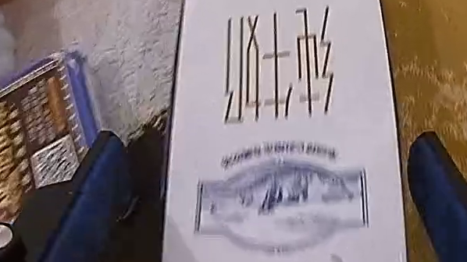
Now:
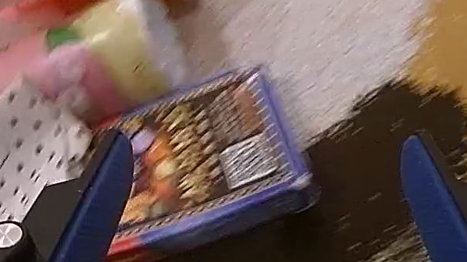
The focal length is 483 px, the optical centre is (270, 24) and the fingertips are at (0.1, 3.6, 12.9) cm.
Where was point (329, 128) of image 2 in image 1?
[153, 119]
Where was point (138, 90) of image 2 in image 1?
out of view
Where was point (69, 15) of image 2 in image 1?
out of view
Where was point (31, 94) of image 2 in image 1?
out of view
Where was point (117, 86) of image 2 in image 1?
out of view
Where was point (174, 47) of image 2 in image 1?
out of view
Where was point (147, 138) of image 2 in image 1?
out of view
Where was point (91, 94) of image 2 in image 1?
out of view
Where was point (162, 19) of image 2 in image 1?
out of view
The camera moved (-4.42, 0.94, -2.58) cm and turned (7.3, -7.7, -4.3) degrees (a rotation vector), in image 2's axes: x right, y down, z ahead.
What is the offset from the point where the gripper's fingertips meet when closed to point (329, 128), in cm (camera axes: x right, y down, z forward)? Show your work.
Match in image 1: (153, 119)
Lens distortion: small
Without the rotation = (153, 119) rotated by (-7.3, 7.7, 4.3) degrees = (208, 175)
Parallax in x = 208 − 329 = -121 px
Pixels from centre = 208 − 270 = -62 px
Depth = (focal length × move right − pixels from centre × move ahead) / parallax = (483 × (-4.42) − (-62) × (-2.58)) / (-121) = (-2134.86 − 159.96) / (-121) = -2294.82 / (-121) = 19.0 cm
Right of the camera ≈ 2.4 cm
Down from the camera ≈ 4.2 cm
Offset = (right, down, depth) − fingertips = (2.4, 4.2, 19.0) − (0.1, 3.6, 12.9) = (2.3, 0.6, 6.1) cm
Between the fingers? no
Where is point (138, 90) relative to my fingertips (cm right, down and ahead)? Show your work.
Match in image 1: out of view, so can't triangulate
Depth ≈ 18.1 cm
Right of the camera ≈ -5.1 cm
Down from the camera ≈ 2.6 cm
Offset = (right, down, depth) − fingertips = (-5.1, 2.6, 18.1) − (0.1, 3.6, 12.9) = (-5.2, -1.0, 5.2) cm
Between the fingers? no
